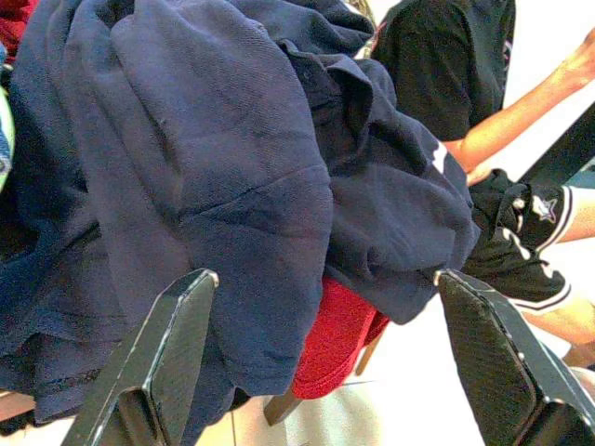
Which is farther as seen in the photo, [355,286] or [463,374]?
[355,286]

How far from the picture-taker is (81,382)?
0.624 ft

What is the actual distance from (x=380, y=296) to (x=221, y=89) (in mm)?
182

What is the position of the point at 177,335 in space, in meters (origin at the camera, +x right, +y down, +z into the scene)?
(-0.027, 0.025, 0.081)

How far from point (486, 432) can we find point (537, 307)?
2.563 ft

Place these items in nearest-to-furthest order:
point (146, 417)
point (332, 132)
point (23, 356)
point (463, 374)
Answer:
1. point (146, 417)
2. point (463, 374)
3. point (23, 356)
4. point (332, 132)

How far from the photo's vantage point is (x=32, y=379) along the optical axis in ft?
0.64

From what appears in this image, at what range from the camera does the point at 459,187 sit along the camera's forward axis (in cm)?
36.9

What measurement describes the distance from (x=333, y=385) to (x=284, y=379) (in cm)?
13.2

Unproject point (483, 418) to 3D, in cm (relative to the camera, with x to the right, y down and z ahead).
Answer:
(4.1, 4.4, 8.4)

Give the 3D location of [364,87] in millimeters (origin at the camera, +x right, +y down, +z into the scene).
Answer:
(43, -91, 256)

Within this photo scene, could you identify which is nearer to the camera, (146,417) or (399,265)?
(146,417)

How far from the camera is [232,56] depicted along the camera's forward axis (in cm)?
22.3

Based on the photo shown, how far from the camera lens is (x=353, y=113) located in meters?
0.27

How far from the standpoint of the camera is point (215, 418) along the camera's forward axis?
0.22 metres

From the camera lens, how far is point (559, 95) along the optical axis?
67.9 centimetres

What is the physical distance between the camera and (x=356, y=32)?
314 millimetres

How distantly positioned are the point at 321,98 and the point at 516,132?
643 mm

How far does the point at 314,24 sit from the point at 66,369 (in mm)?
285

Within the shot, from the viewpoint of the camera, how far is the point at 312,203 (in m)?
0.21

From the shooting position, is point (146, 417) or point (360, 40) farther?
point (360, 40)

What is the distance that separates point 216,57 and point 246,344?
0.17 metres

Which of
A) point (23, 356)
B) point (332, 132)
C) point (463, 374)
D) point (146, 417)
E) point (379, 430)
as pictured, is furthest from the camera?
point (379, 430)
